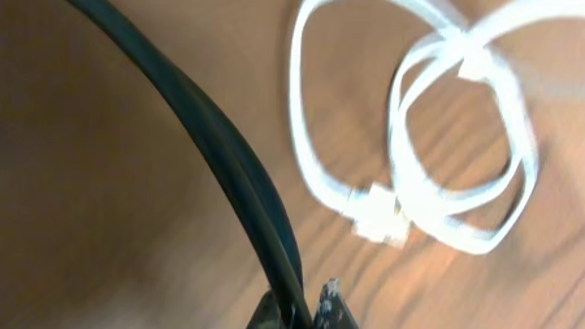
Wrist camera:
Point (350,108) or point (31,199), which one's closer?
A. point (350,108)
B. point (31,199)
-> B. point (31,199)
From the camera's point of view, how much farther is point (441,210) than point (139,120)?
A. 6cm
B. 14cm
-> A. 6cm
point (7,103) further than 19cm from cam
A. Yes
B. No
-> B. No
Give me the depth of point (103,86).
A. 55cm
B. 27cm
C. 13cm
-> C. 13cm
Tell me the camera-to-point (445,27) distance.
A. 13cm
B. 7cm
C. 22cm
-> C. 22cm
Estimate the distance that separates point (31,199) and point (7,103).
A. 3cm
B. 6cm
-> A. 3cm
